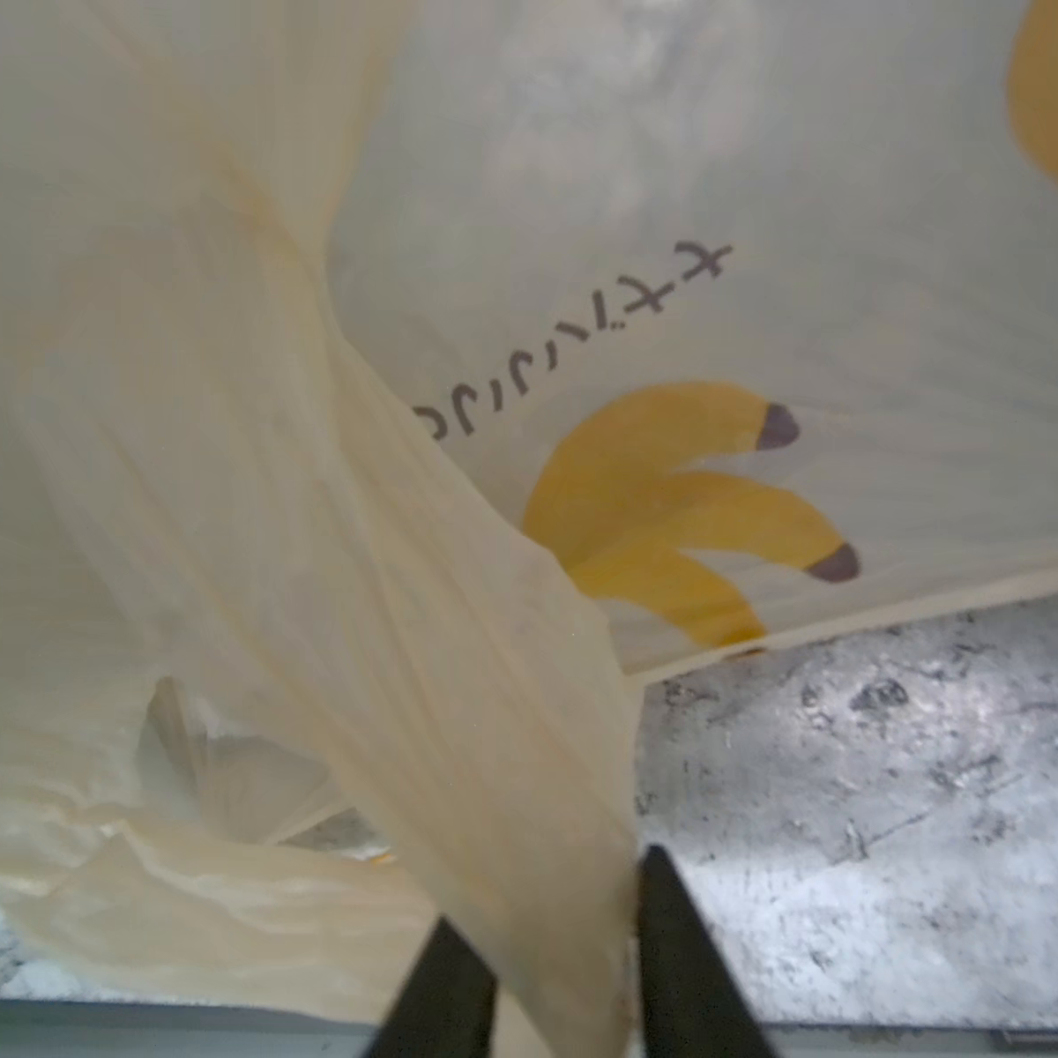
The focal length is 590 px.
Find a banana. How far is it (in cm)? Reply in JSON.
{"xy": [623, 504], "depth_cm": 11.7}
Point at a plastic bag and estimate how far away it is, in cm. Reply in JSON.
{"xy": [870, 314], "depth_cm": 10.6}
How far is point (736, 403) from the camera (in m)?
0.111
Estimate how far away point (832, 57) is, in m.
0.100
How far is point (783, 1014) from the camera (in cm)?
13.2
